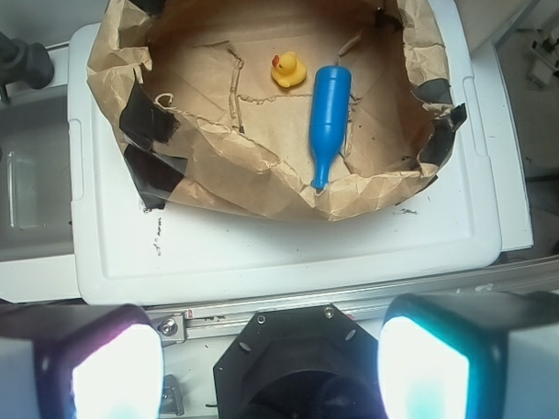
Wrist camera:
[INFO] white lid (x, y): (x=257, y=257)
[INFO] depth to the duck (m): 0.28
[INFO] lens-to-point at (x=427, y=273) distance (m): 0.29
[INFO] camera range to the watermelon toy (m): Not visible.
